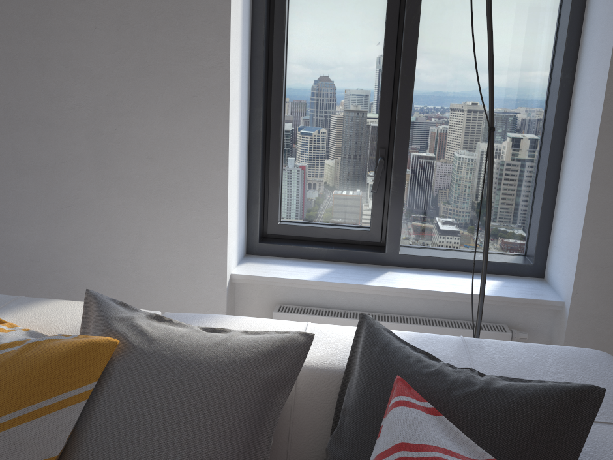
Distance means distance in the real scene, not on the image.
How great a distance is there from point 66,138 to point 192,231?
602 millimetres

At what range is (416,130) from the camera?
2513mm

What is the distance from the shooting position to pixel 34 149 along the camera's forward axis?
7.38 feet

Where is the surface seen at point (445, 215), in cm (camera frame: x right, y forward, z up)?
(62, 258, 6)

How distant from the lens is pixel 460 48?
2414 mm

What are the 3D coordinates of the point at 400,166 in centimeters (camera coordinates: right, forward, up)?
(40, 243, 27)

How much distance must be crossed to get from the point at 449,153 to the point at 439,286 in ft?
1.99

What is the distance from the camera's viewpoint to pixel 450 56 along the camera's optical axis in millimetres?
2426

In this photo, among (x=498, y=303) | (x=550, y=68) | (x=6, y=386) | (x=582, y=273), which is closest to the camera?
(x=6, y=386)

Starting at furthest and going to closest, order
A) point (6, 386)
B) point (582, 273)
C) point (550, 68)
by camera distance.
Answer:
point (550, 68) → point (582, 273) → point (6, 386)

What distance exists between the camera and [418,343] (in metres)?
1.47

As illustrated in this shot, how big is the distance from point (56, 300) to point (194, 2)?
1128 mm

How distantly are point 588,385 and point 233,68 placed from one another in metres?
1.60

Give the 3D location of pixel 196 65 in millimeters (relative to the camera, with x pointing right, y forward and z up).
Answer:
(-399, 2100, 597)

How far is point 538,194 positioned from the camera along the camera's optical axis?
2.45 m

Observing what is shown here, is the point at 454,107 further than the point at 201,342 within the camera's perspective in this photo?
Yes

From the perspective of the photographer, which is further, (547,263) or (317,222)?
(317,222)

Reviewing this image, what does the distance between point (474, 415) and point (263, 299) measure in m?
1.48

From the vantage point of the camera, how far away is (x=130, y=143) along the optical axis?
7.21 feet

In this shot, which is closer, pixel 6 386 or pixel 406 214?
pixel 6 386

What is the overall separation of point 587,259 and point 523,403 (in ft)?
4.08

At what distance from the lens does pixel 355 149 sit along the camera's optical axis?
101 inches

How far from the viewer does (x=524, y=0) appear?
2341 mm
